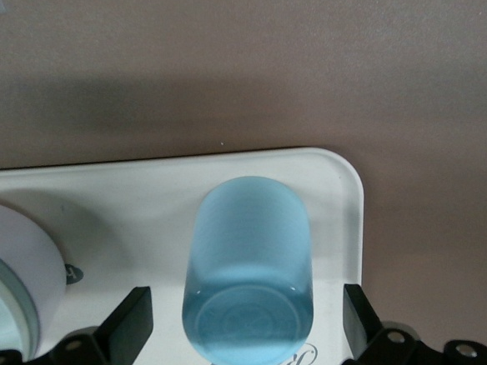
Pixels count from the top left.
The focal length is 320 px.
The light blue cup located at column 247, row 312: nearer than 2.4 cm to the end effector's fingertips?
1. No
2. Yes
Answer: 1.
